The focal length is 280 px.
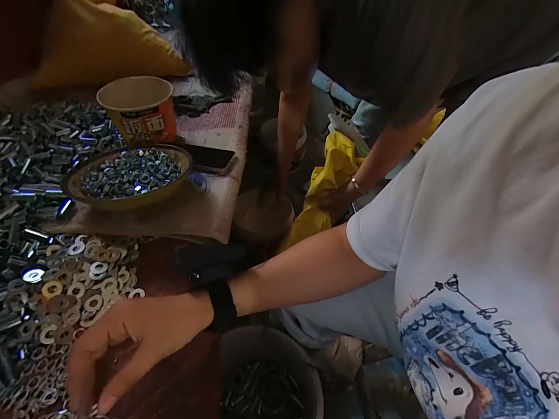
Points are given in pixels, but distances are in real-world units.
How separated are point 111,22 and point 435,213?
0.947 m

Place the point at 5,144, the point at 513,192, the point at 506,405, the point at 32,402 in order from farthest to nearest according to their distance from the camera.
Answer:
the point at 5,144, the point at 32,402, the point at 506,405, the point at 513,192

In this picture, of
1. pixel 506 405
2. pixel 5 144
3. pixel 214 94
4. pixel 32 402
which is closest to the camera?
pixel 506 405

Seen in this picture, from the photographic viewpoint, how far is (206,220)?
45.9cm

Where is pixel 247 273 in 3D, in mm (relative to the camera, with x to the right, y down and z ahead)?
(-35, 70, 311)

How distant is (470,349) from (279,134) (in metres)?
0.766

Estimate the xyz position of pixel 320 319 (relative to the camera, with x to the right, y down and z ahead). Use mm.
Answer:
(61, 162, 415)

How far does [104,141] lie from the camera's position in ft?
1.979

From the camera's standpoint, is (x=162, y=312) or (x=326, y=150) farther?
(x=326, y=150)

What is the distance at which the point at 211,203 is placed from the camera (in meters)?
0.482

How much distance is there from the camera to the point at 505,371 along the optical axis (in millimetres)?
218

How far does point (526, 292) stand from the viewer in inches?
7.72

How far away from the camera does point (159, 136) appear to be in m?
0.588

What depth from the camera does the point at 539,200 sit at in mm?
179

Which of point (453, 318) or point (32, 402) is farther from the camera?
point (32, 402)

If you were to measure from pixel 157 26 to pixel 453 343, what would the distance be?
62.29 inches

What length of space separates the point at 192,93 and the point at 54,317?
67.7cm

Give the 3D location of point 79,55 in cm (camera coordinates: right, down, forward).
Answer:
(-58.8, -45.2, 82.5)

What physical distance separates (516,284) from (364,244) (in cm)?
13.3

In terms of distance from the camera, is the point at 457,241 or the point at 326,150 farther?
the point at 326,150

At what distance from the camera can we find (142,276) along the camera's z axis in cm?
40.2

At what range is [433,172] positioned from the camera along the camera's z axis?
0.770ft

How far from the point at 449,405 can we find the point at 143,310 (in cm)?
29.3
